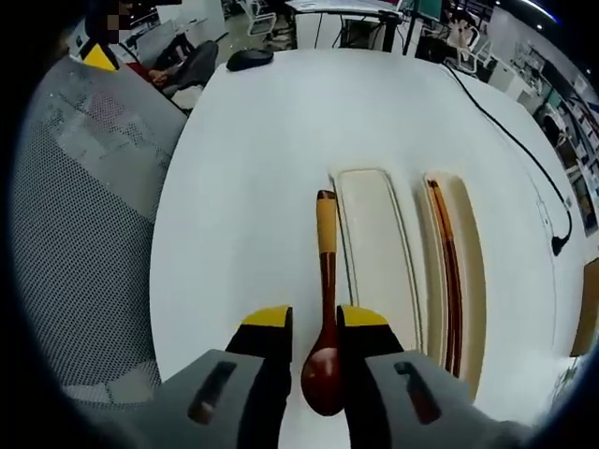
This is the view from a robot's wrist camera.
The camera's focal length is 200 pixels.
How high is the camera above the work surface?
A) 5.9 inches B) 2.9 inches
A

